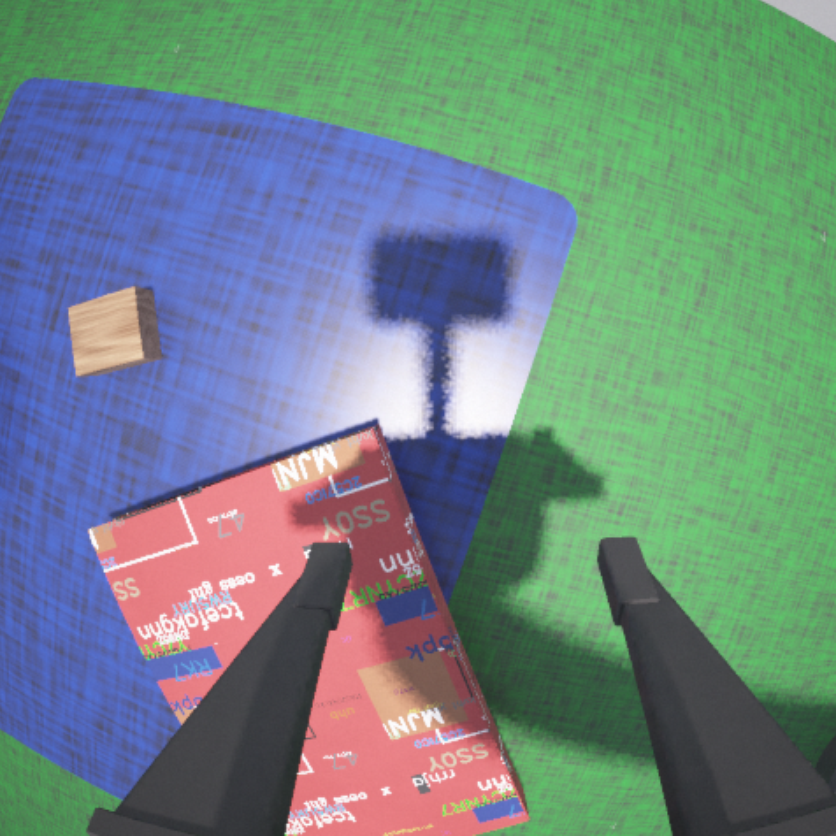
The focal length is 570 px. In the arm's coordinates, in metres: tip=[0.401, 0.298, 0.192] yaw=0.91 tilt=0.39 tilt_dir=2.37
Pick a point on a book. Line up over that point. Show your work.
Book: pixel (380, 666)
Spot straight below the gripper: (461, 471)
Offset right in the image ≈ -0.039 m
Offset up in the image ≈ -0.087 m
Image right, in the arm's axes = (cos(yaw), sin(yaw)) = (cos(0.91), sin(0.91)) = (0.614, 0.790)
Image up, in the arm's axes = (-sin(yaw), cos(yaw)) = (-0.790, 0.614)
Move = offset right × image right + offset up × image up = -0.039 × (0.614, 0.790) + (-0.087) × (-0.790, 0.614) = (0.045, -0.084) m
Target = tip + move = (0.401, 0.298) + (0.045, -0.084) = (0.446, 0.214) m
Distance to move = √(0.045² + (-0.084)²) = 0.095 m
Lined up to begin with (within 0.02 m)? 0.095 ≥ 0.02, so no
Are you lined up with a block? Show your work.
Block: pixel (115, 332)
Spot straight below the gripper: (461, 471)
Offset right in the image ≈ -0.162 m
Offset up in the image ≈ 0.069 m
Image right, in the arm's axes = (cos(yaw), sin(yaw)) = (cos(0.91), sin(0.91)) = (0.614, 0.790)
Image up, in the arm's axes = (-sin(yaw), cos(yaw)) = (-0.790, 0.614)
Move = offset right × image right + offset up × image up = -0.162 × (0.614, 0.790) + 0.069 × (-0.790, 0.614) = (-0.154, -0.086) m
Target = tip + move = (0.401, 0.298) + (-0.154, -0.086) = (0.247, 0.212) m
Distance to move = √((-0.154)² + (-0.086)²) = 0.176 m
Lined up (within 0.02 m)? 0.176 ≥ 0.02, so no
